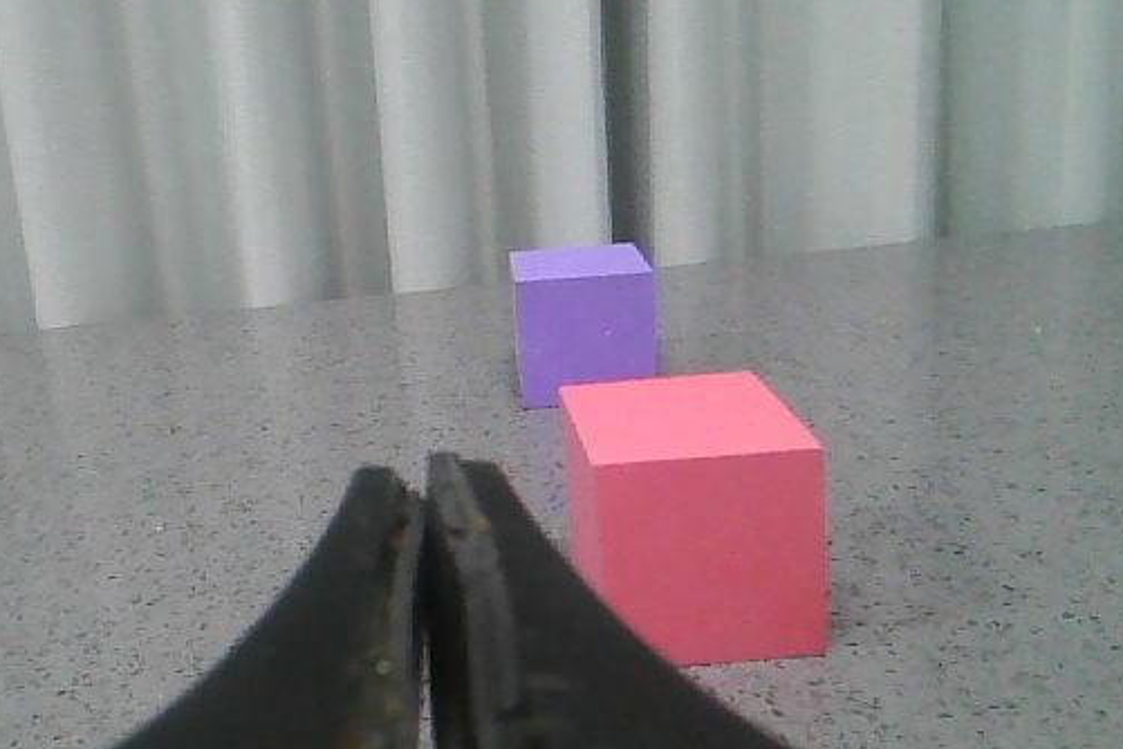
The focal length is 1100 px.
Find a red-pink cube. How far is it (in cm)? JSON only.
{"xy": [695, 472], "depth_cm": 28.4}
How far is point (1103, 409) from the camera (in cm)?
43.7
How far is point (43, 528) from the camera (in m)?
0.418
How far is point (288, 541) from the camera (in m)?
0.388
